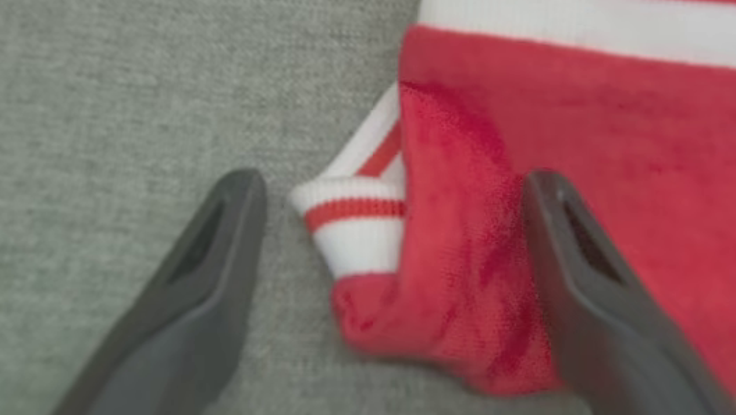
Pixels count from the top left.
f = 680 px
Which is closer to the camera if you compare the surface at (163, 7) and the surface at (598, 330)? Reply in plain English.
The surface at (598, 330) is nearer the lens.
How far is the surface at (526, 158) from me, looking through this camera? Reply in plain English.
About 106 millimetres from the camera.
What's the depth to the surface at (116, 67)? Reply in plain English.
It's roughly 112 millimetres from the lens.
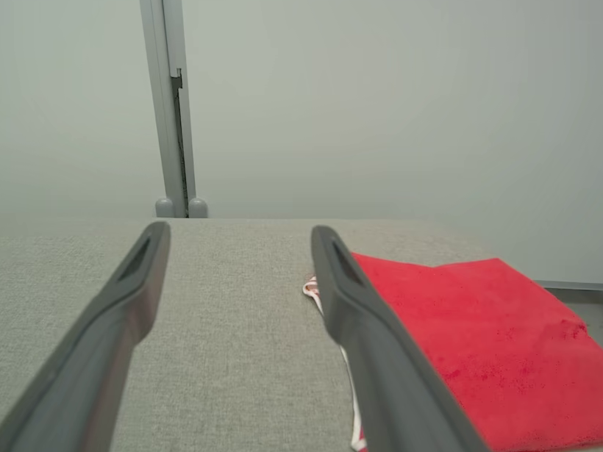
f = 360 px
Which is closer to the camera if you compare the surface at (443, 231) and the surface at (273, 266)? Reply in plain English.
The surface at (273, 266) is nearer the lens.
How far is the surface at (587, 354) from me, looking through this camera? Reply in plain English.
About 305 millimetres from the camera.
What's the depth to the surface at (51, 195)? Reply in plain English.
It's roughly 687 millimetres from the lens.
